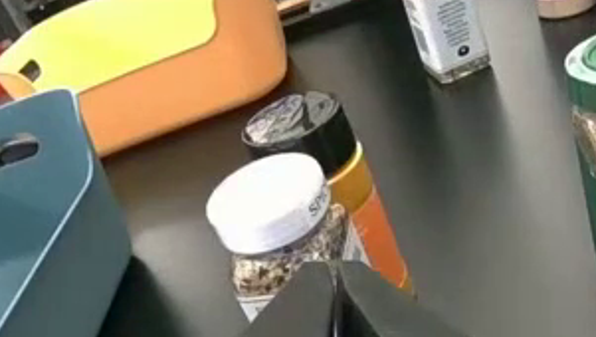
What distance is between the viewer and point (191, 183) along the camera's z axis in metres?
0.51

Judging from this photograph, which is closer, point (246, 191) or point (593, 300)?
point (246, 191)

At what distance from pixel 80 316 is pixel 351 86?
31.3cm

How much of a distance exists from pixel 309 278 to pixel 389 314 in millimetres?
16

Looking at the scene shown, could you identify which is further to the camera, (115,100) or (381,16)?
(381,16)

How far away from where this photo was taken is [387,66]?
1.847 feet

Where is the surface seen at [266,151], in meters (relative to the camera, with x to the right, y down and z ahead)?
(-0.013, -0.007, 0.259)

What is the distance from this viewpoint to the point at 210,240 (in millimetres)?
430

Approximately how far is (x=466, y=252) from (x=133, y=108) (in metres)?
0.37

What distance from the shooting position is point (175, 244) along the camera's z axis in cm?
44.2

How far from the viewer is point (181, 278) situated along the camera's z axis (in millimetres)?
404

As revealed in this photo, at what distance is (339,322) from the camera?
3.59 inches

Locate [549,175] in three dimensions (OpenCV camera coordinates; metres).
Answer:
(0.138, 0.004, 0.358)

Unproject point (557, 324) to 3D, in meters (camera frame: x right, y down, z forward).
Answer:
(0.109, 0.066, 0.273)

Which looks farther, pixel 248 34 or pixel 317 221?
pixel 248 34

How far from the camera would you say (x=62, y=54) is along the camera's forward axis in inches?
27.94

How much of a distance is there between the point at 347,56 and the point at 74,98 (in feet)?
0.95

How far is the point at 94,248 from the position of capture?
363 mm

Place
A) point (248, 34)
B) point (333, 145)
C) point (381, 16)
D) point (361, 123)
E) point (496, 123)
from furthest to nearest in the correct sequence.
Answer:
point (381, 16) → point (248, 34) → point (361, 123) → point (496, 123) → point (333, 145)

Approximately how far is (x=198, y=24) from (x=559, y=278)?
1.741 ft

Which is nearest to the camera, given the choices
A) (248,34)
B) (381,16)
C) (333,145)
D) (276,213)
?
(276,213)

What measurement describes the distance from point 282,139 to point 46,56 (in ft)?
1.71

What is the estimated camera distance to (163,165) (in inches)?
22.05
